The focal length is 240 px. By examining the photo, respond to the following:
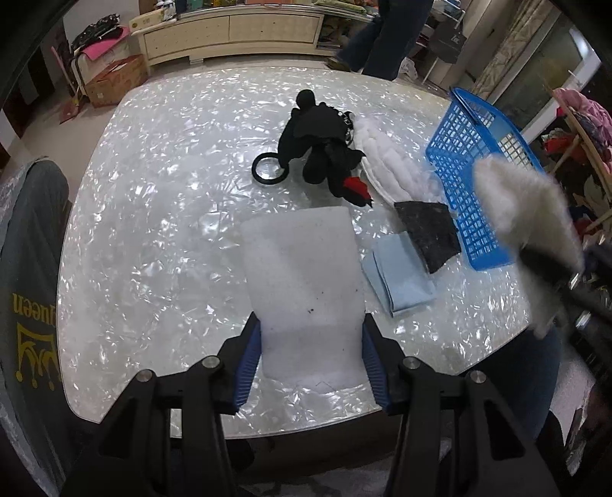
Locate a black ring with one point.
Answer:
[269, 167]

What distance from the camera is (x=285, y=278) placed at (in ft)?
0.375

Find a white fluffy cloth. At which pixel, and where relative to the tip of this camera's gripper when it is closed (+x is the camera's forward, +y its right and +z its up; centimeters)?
(390, 160), offset (14.8, 10.7, 16.1)

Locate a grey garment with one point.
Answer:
[26,267]

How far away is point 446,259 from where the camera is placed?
261 millimetres

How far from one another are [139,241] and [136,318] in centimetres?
8.6

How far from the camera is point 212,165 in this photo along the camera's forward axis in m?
0.261

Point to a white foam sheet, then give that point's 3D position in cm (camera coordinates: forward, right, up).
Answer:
[301,274], at (11.5, -0.4, -0.9)

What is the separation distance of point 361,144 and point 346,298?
0.236 meters

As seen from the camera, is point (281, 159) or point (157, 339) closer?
point (157, 339)

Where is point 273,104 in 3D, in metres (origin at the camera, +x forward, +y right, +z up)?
(0.319, -0.059, 0.246)

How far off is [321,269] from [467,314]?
0.257 metres

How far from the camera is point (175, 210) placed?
0.765 ft

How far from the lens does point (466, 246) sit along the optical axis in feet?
0.924

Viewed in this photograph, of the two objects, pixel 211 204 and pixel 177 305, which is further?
pixel 211 204

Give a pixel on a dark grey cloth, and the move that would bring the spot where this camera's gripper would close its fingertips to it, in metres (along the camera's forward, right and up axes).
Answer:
(427, 233), offset (0.131, 0.146, 0.063)

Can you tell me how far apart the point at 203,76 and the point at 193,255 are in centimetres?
38.4

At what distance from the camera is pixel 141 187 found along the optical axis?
0.766ft

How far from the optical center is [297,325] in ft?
0.360

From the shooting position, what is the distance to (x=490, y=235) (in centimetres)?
23.4

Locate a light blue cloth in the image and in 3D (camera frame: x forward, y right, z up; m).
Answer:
(401, 274), at (0.255, 0.106, -0.022)

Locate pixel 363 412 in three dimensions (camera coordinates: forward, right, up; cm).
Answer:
(19.7, 5.5, -16.1)

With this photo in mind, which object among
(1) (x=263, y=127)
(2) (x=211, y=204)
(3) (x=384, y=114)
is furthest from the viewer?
(3) (x=384, y=114)
